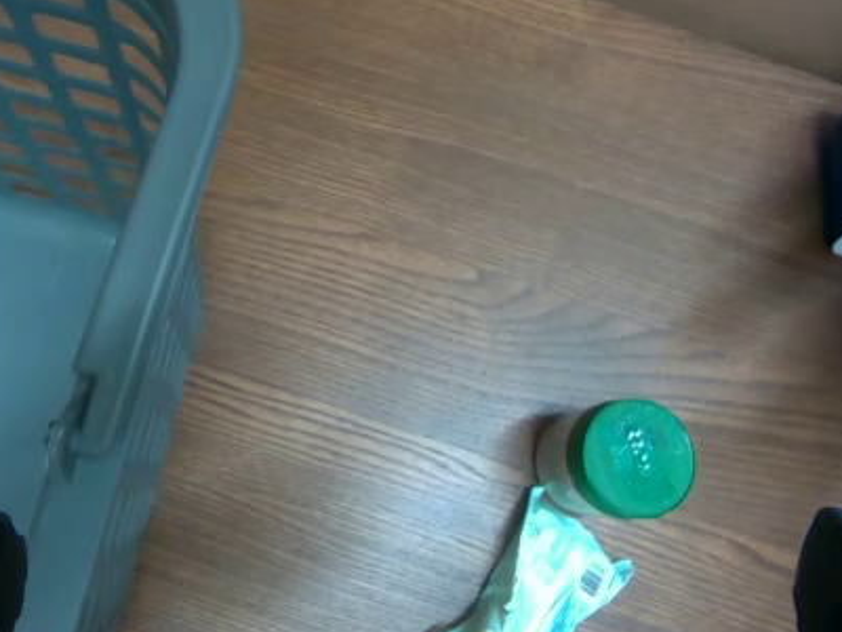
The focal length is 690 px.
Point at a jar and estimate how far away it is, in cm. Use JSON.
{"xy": [617, 447], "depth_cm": 37.3}
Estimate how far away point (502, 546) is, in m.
0.44
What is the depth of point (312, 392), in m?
0.45
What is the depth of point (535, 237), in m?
0.49
